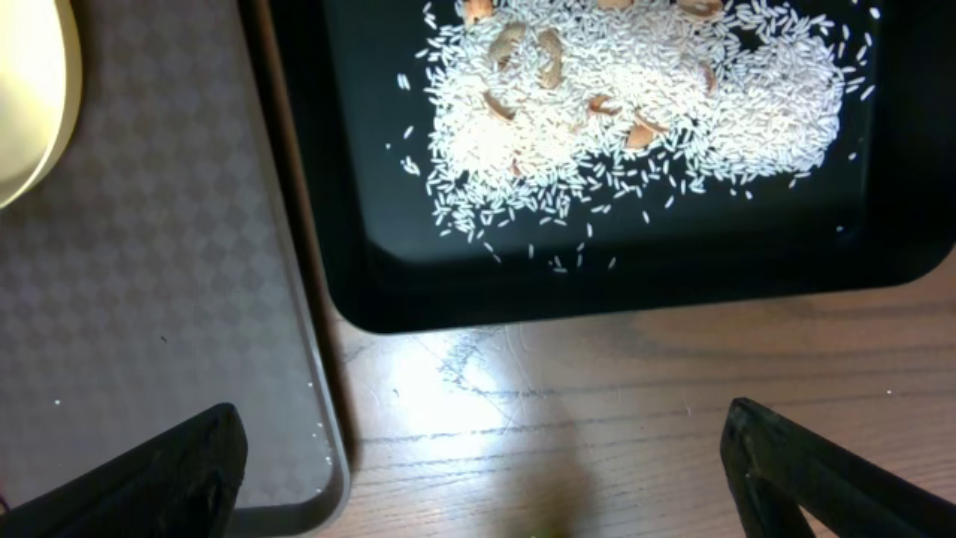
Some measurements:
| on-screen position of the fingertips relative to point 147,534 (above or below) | above |
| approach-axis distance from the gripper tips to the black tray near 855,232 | 15.4 cm |
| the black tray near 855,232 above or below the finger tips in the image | above |
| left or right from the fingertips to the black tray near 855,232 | right |
